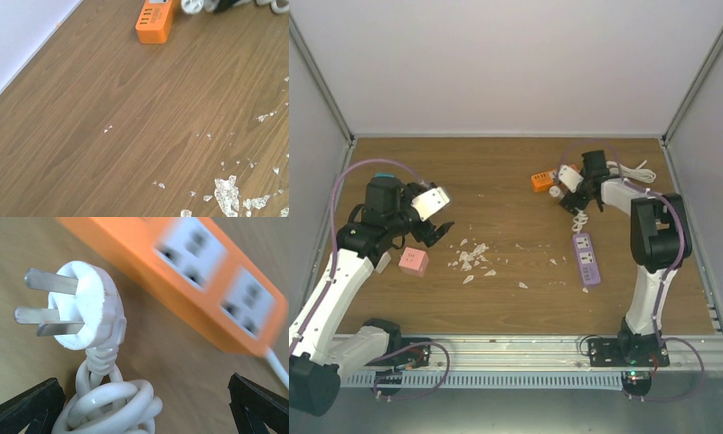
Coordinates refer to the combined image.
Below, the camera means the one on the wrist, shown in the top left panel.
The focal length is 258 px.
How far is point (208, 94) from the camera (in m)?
0.366
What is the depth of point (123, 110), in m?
0.401
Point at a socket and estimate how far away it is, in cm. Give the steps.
Location: (155, 13)
Edges: (143, 7), (172, 17)
Size in the image = sqrt((172 - 143)**2 + (17 - 7)**2) = 31 px
Physical size ~ 5.4 cm
Distance = focal length * physical size / size in the image = 258 * 5.4 / 31 = 44.9 cm
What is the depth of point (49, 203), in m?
0.373
